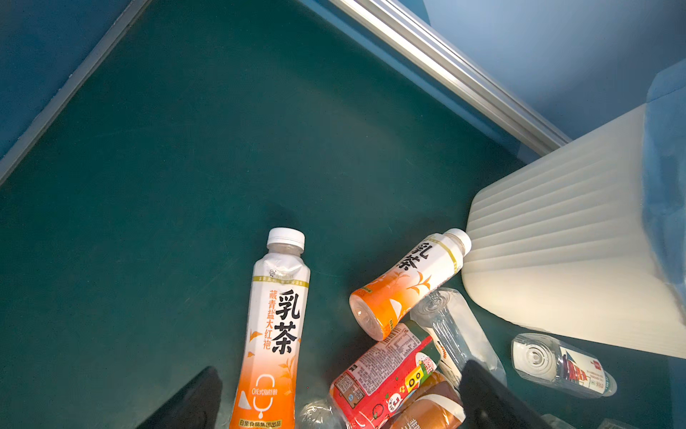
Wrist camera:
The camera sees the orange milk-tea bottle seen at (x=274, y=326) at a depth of 226 mm.
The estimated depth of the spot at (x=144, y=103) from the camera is 266 mm.
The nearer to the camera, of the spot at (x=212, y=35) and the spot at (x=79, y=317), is the spot at (x=79, y=317).
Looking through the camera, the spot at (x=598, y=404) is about 441 mm away.
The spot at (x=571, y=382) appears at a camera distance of 320 mm.
